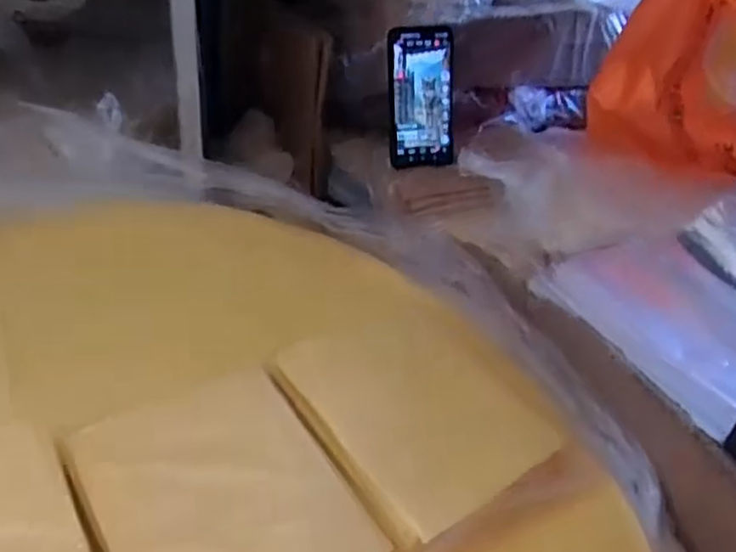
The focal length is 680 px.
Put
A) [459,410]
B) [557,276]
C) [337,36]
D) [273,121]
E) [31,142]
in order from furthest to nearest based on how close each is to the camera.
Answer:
[273,121] > [337,36] > [31,142] > [557,276] > [459,410]

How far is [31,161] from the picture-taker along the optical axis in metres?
0.738

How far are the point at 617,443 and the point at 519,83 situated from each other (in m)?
0.530

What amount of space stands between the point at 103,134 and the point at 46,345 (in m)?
0.265

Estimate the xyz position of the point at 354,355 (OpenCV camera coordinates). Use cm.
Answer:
(-1.2, 7.4, 62.6)

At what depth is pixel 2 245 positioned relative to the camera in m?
0.695

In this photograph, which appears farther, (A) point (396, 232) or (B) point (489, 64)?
(B) point (489, 64)

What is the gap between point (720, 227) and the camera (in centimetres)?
67.6

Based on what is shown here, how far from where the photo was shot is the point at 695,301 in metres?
0.614

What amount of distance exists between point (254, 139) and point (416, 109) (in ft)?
0.854

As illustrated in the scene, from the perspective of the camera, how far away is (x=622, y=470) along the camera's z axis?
1.785 feet

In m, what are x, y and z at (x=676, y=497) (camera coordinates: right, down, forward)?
(0.239, 0.171, 0.521)

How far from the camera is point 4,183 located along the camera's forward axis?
727mm

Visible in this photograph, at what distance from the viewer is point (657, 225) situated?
682 mm

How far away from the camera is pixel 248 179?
2.525 feet

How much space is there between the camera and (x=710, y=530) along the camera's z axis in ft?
1.618

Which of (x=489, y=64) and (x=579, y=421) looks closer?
(x=579, y=421)

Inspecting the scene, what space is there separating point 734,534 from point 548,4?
2.152 feet

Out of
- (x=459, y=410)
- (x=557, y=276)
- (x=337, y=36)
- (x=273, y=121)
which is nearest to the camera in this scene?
(x=459, y=410)

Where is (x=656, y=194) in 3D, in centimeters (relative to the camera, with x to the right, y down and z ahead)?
(30.5, -8.6, 71.5)

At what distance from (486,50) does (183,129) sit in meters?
0.399

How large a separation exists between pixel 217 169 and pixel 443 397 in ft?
1.240

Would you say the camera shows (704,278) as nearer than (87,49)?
Yes
